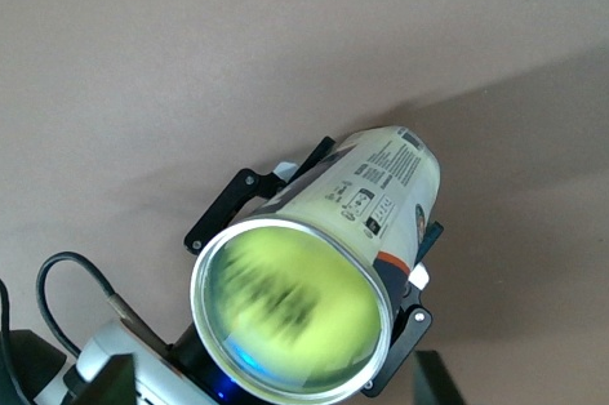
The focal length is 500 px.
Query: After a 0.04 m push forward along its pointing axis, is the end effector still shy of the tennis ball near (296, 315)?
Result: no
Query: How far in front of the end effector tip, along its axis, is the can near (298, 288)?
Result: 1.8 cm
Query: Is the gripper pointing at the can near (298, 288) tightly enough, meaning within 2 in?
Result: yes
